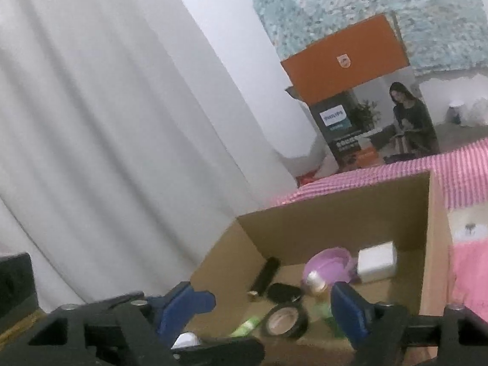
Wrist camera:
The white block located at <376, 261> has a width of 5.1cm.
